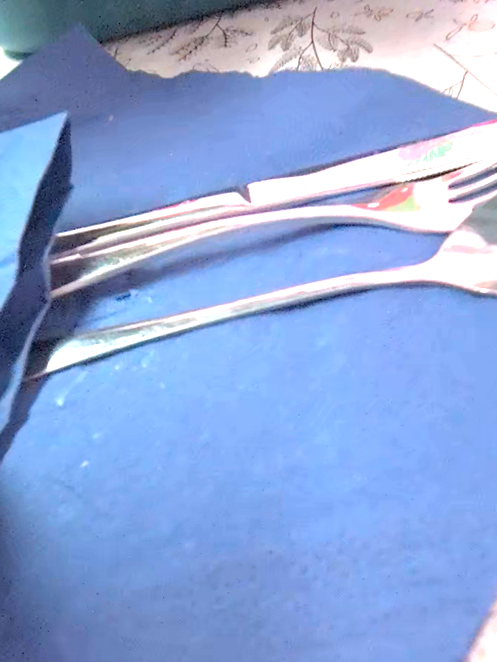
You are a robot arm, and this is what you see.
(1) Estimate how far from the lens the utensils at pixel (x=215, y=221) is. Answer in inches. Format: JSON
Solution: {"result_in": 5.5}
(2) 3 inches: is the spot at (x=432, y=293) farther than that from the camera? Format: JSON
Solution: {"result": true}
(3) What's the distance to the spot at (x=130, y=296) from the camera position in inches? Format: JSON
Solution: {"result_in": 4.8}
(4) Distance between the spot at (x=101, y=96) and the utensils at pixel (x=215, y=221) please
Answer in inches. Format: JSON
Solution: {"result_in": 3.9}
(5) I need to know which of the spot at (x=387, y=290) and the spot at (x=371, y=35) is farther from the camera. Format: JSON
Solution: {"result": "spot at (x=371, y=35)"}
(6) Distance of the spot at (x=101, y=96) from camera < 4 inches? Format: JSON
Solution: {"result": false}
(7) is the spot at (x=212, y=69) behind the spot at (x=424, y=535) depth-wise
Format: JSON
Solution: {"result": true}
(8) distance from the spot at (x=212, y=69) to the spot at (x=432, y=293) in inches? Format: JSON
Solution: {"result_in": 6.0}
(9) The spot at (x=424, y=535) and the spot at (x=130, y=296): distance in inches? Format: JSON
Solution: {"result_in": 3.2}
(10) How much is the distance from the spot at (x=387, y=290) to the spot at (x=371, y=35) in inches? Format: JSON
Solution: {"result_in": 5.9}
